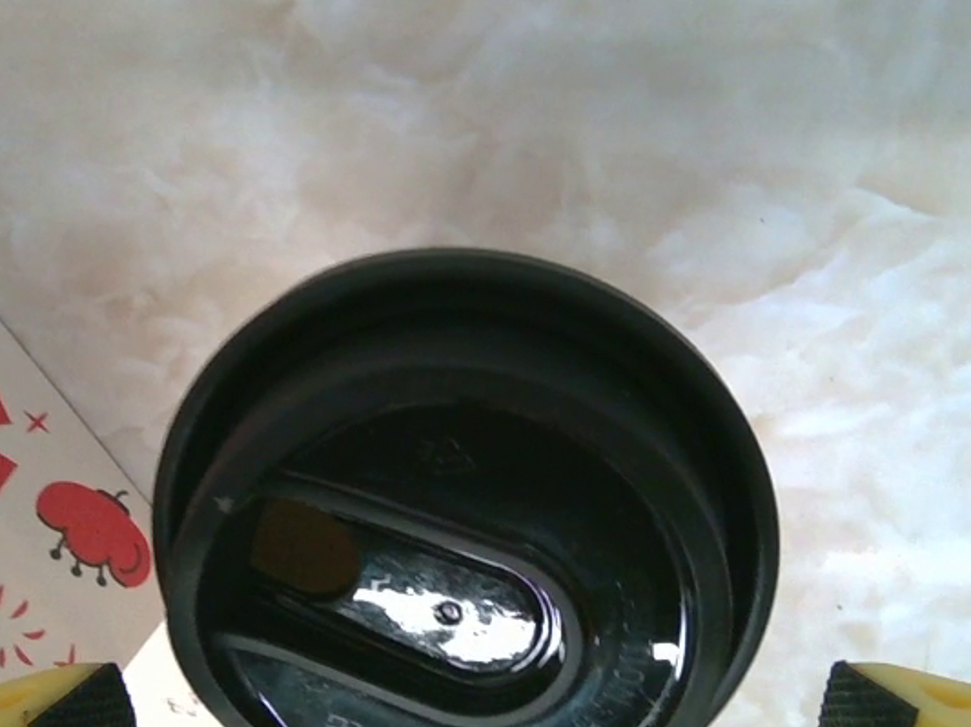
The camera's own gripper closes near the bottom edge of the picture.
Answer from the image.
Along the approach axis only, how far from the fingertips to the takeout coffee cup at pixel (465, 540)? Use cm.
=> 1.6
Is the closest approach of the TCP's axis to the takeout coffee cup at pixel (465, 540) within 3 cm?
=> Yes
